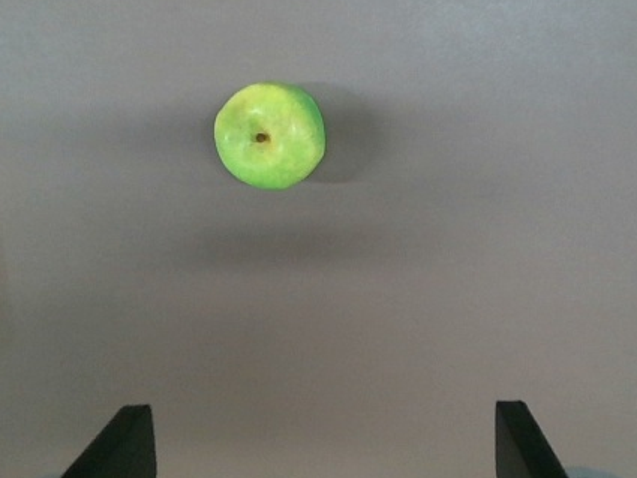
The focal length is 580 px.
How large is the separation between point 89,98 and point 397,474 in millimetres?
430

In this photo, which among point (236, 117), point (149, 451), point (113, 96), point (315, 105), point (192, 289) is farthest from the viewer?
point (192, 289)

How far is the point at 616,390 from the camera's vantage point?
492mm

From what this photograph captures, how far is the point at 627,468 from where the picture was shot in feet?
1.68

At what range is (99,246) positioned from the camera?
0.52 meters

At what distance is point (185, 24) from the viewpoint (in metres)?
0.45

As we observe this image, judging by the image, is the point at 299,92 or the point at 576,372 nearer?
the point at 299,92

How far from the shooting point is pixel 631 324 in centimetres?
47.2

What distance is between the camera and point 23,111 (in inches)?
19.49

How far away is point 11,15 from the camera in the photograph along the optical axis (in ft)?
1.55

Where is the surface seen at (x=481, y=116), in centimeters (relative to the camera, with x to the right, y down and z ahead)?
(12.8, -9.6, 44.0)

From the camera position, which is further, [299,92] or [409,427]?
[409,427]

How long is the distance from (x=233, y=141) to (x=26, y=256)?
0.25 m

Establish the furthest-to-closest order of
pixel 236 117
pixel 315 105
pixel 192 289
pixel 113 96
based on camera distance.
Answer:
1. pixel 192 289
2. pixel 113 96
3. pixel 315 105
4. pixel 236 117

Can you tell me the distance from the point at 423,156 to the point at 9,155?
0.35 m

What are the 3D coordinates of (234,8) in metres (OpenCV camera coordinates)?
(-0.065, -0.179, 0.444)

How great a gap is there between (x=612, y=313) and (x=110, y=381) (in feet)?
1.49

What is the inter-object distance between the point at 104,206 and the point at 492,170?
32.8 cm

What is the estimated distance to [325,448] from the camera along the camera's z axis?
55.1 cm

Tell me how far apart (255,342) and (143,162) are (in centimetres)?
18.4

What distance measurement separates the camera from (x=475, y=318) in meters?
0.49

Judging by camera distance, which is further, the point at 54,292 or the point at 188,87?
the point at 54,292

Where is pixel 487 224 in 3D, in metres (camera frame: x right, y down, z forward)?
(0.138, -0.012, 0.465)
